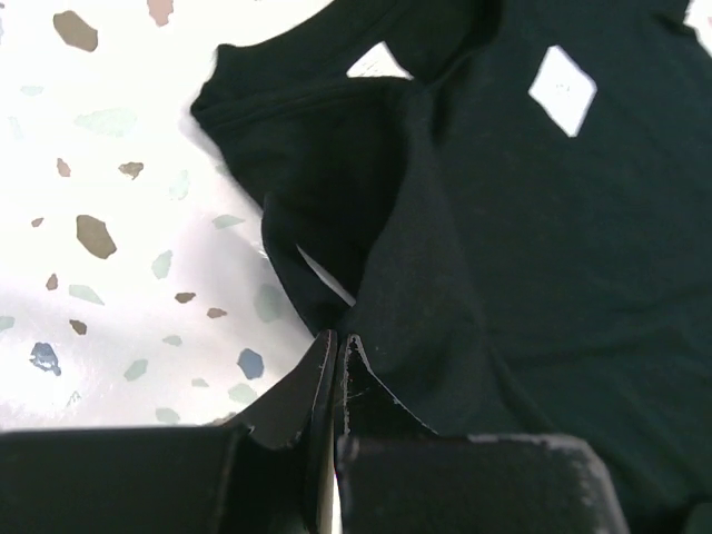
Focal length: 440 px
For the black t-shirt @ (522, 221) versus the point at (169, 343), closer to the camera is the point at (169, 343).
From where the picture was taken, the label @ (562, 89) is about 12.3 inches away.
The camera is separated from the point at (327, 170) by 9.0 inches.
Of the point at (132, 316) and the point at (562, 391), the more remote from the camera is the point at (562, 391).
